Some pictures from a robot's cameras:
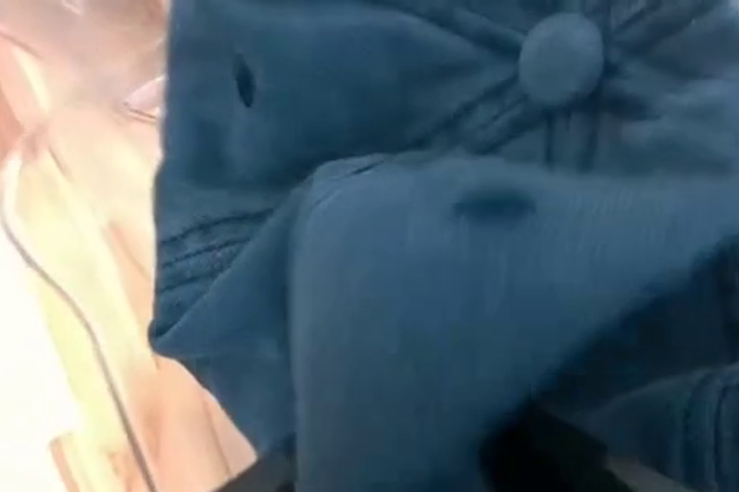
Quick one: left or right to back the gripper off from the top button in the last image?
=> Left.
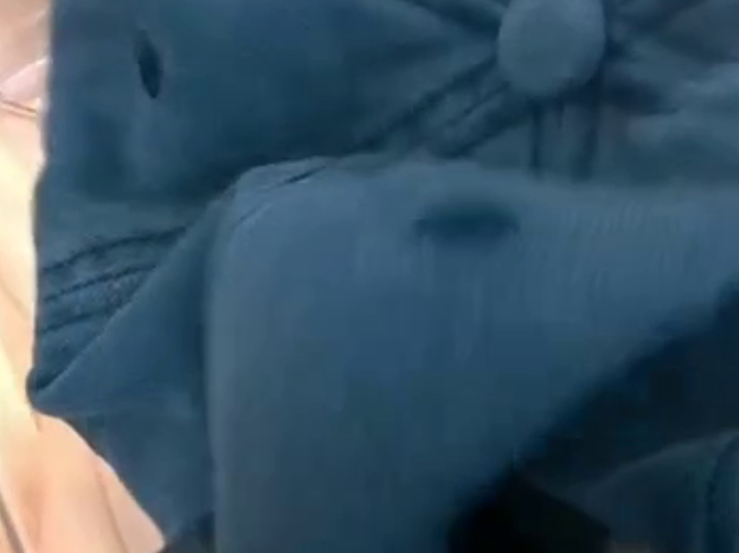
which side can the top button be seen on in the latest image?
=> Right.
